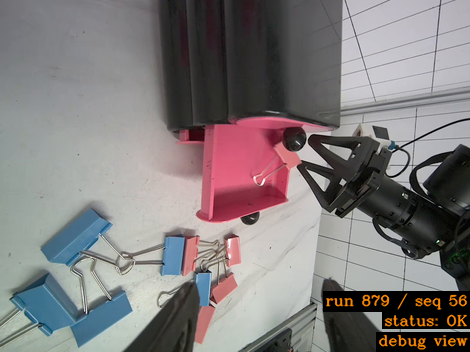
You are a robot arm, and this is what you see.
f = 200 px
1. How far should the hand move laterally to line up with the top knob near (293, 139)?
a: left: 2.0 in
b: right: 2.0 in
b
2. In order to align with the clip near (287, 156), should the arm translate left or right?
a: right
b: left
a
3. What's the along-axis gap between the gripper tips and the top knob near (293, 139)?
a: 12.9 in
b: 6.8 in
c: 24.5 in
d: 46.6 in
b
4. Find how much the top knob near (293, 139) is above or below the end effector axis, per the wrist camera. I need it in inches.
Up: 0.6 in.
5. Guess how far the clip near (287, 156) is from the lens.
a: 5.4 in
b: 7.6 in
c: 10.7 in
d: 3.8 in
c
